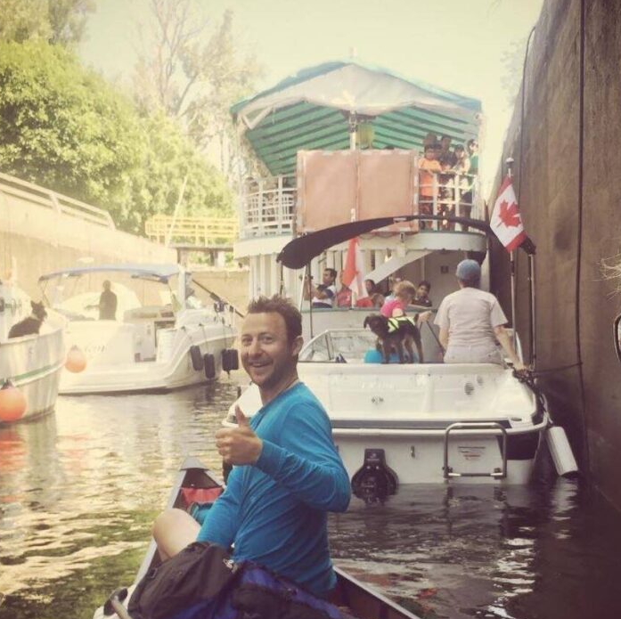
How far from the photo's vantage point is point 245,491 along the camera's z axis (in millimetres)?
2309

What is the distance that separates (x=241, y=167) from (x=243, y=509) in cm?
568

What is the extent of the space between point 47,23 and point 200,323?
10.9 m

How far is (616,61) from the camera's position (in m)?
4.25

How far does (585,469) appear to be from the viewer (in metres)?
5.69

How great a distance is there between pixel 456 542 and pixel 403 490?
2.85ft

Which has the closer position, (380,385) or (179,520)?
(179,520)

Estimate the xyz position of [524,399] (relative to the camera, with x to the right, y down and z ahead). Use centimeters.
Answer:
(136, 57, 600)

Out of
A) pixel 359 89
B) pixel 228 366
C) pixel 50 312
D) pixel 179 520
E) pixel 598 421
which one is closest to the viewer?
pixel 179 520

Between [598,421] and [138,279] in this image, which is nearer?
[598,421]

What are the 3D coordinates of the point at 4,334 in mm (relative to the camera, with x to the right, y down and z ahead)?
(-3526, 291, 11017)

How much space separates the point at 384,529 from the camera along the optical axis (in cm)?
526

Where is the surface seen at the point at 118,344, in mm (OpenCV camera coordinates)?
(-2741, 501, 13667)

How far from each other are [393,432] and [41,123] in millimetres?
2604

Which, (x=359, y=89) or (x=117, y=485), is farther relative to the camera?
(x=359, y=89)

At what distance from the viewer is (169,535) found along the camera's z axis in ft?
9.60

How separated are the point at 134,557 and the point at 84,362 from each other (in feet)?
28.3

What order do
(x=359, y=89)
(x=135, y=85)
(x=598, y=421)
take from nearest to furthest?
1. (x=135, y=85)
2. (x=598, y=421)
3. (x=359, y=89)

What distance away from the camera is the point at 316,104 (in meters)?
8.33

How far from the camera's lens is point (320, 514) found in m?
2.31

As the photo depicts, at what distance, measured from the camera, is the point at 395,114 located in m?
9.47

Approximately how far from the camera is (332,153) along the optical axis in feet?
31.2

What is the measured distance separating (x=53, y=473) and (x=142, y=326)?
21.8ft
